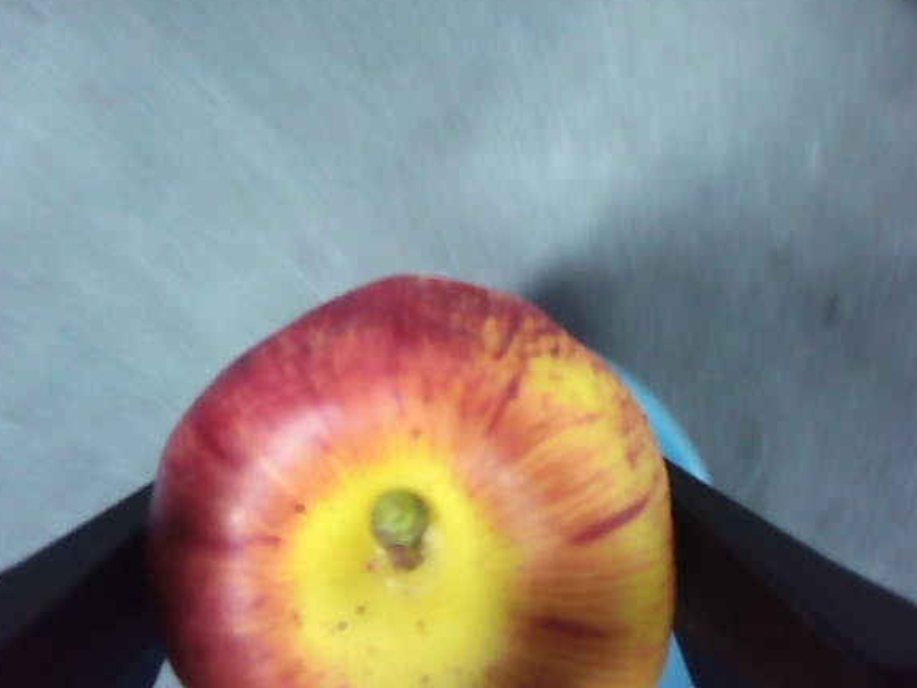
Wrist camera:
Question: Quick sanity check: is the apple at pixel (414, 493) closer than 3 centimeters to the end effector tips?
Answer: no

